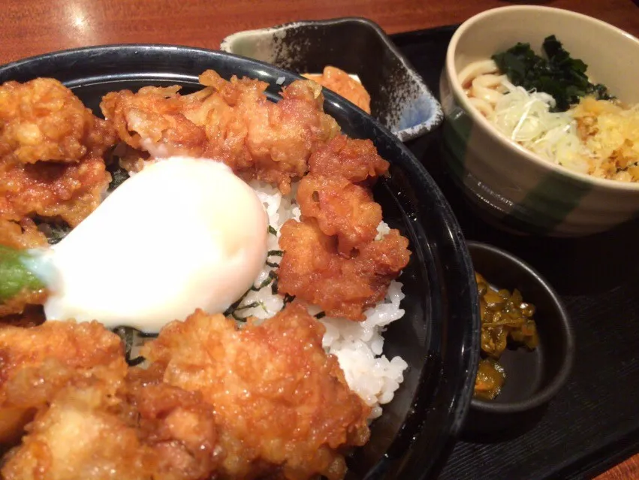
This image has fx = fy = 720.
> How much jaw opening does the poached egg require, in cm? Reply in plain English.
Around 4.5 centimetres, I'd say.
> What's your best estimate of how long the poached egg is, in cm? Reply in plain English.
It's 7.3 centimetres long.
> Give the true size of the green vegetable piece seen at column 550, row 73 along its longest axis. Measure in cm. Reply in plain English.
I make the green vegetable piece seen at column 550, row 73 about 5.4 centimetres.
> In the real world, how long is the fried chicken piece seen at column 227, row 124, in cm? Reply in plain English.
7.6 centimetres or so.
